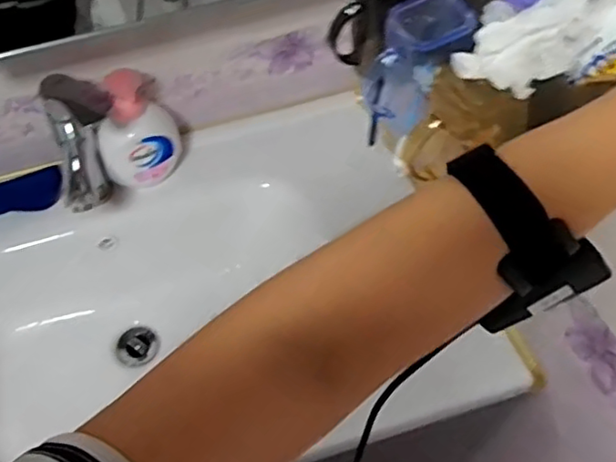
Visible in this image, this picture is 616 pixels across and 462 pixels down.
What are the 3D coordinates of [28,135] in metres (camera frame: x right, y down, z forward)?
(-0.366, -0.125, 0.782)

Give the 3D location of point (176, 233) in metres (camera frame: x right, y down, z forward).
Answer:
(-0.182, 0.004, 0.849)

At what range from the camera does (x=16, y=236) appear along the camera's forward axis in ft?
2.593

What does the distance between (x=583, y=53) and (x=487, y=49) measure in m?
0.071

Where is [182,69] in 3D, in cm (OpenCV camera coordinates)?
(-16.2, -20.7, 79.2)

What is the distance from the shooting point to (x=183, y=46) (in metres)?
0.762

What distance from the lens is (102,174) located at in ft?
2.530

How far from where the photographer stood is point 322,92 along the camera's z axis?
0.897 metres

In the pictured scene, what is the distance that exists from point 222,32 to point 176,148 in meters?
0.157

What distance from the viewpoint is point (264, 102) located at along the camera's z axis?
887 millimetres

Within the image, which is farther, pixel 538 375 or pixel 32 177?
pixel 32 177

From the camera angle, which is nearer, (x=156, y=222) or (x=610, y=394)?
(x=610, y=394)

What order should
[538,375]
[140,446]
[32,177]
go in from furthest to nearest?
[32,177] → [538,375] → [140,446]

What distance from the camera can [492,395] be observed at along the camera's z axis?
673mm

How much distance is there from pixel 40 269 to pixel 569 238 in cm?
68.2

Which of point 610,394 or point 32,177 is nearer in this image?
point 610,394

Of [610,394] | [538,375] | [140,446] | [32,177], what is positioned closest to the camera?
[140,446]

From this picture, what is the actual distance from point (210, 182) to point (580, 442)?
1.685ft

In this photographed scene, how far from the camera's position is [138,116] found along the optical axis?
736mm

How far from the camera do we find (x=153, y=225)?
2.754 feet

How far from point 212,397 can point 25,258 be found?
616mm

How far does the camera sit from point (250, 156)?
84.3cm

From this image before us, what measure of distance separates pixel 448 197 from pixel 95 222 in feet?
2.035
